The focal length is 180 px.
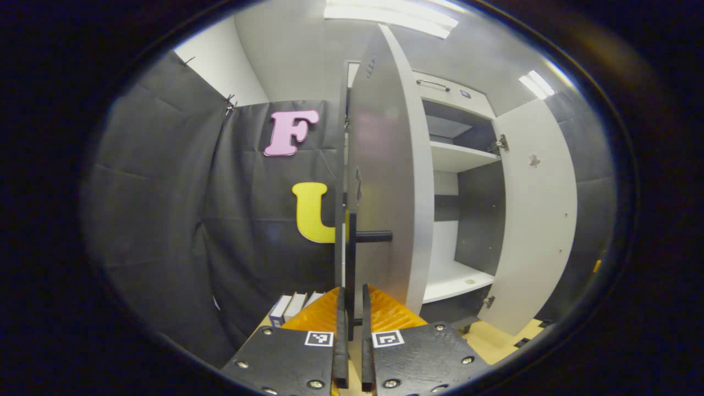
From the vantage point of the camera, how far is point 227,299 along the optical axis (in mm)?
667

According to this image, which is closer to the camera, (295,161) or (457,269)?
(457,269)

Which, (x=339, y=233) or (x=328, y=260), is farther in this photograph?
(x=328, y=260)

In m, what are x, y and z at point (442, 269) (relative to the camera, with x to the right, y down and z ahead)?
(0.353, 0.302, 0.561)

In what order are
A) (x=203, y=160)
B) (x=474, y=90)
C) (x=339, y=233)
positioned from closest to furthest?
(x=339, y=233) < (x=474, y=90) < (x=203, y=160)

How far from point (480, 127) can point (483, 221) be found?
37.5cm

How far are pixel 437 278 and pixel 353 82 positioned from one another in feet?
2.298

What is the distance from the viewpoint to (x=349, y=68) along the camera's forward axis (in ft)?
1.191

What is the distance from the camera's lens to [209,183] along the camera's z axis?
701 millimetres

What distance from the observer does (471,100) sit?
36.9 cm

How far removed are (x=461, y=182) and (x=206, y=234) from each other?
1240 millimetres

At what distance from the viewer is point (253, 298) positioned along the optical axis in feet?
2.374

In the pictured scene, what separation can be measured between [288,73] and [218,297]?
2592 mm

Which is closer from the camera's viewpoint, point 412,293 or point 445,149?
point 412,293

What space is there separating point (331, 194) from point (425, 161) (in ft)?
2.390

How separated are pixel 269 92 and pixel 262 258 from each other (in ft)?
8.246

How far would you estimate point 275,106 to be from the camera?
863 mm

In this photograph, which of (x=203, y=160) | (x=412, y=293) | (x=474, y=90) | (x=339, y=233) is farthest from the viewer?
(x=203, y=160)

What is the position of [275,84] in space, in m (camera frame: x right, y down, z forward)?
(-1.013, -1.786, 1.719)

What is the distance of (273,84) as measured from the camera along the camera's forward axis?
5.627ft

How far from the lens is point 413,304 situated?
0.322 feet

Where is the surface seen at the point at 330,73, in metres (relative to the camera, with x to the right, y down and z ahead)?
(-0.244, -1.723, 1.575)

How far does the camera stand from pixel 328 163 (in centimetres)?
84.0
